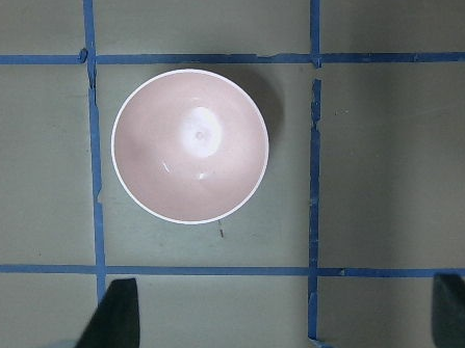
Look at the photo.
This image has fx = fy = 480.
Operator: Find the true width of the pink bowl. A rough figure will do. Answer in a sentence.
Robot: The real-world width of the pink bowl is close to 0.15 m.
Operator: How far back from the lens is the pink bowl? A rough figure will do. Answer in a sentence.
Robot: The depth at the pink bowl is 0.52 m.
